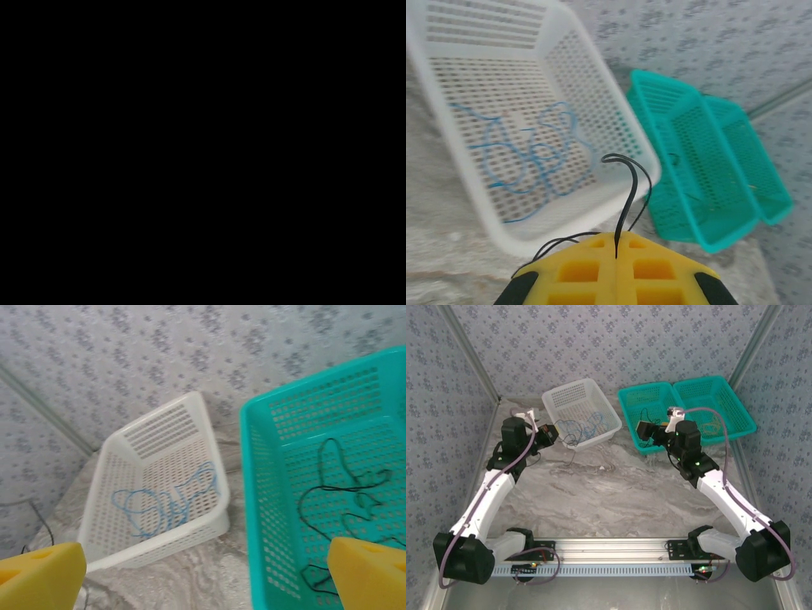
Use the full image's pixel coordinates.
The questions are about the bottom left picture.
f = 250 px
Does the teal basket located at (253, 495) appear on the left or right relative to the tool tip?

The answer is right.

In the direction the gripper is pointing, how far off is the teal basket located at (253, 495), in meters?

Roughly 0.182 meters ahead of the tips.

